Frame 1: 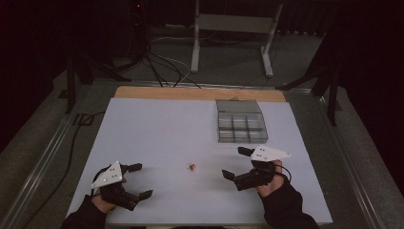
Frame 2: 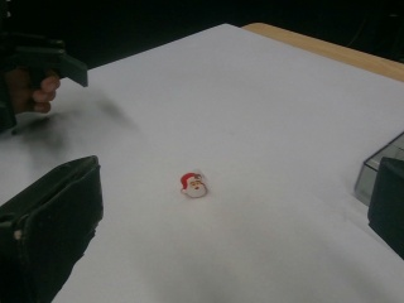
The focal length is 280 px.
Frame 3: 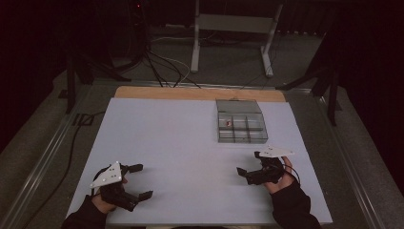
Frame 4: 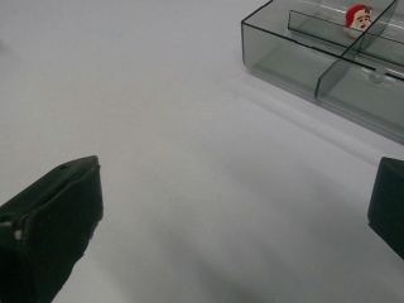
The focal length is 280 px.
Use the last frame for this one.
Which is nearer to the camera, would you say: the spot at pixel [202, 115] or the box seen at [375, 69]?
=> The box seen at [375, 69]
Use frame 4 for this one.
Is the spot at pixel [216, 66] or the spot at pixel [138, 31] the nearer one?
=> The spot at pixel [216, 66]
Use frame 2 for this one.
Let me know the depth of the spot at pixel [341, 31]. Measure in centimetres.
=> 138 cm
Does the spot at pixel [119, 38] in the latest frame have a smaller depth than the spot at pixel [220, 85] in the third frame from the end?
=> Yes
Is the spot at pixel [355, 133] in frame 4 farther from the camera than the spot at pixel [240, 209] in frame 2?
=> No
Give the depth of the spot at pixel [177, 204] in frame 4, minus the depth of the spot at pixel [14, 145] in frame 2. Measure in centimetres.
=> -19 cm
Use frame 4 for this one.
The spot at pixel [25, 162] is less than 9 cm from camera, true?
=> No
